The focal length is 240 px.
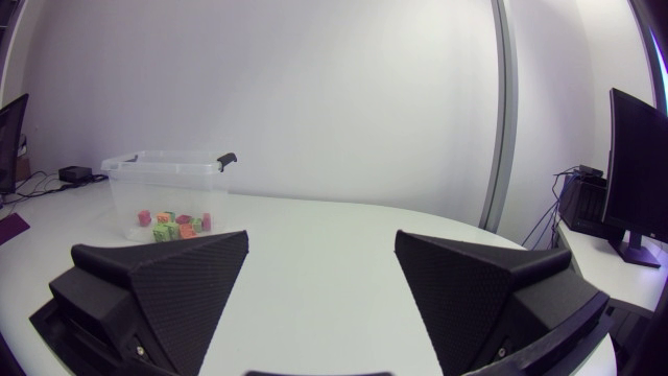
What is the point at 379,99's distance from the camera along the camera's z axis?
0.753 meters

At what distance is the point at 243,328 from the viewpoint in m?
0.248

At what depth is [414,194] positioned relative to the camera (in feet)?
2.709

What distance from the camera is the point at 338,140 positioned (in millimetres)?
781

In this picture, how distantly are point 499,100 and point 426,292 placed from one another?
2.420 ft

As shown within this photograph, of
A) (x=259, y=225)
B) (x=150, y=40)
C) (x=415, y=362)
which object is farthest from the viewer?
(x=150, y=40)

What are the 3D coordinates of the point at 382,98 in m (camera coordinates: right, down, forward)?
(0.194, -0.259, 0.752)

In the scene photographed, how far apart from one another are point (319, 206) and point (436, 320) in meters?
0.686

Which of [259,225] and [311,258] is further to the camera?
[259,225]

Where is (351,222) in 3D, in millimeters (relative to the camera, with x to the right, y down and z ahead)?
(72, 127, 632)

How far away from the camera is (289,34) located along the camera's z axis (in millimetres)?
700

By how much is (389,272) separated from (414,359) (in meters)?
0.206

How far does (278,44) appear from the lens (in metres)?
0.706

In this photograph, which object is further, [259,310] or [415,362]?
[259,310]

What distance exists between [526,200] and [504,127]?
1.877 feet

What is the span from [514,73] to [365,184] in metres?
0.628

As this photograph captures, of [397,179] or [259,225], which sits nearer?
[259,225]

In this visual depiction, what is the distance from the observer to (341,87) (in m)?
0.743

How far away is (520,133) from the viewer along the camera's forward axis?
75.9cm

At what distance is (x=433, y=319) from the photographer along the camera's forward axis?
6.6cm

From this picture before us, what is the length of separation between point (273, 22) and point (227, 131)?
41.8 cm

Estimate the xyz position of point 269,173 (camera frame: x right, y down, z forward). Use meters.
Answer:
(-0.188, -0.007, 0.803)

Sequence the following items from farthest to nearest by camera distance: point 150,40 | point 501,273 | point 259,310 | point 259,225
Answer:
point 150,40, point 259,225, point 259,310, point 501,273
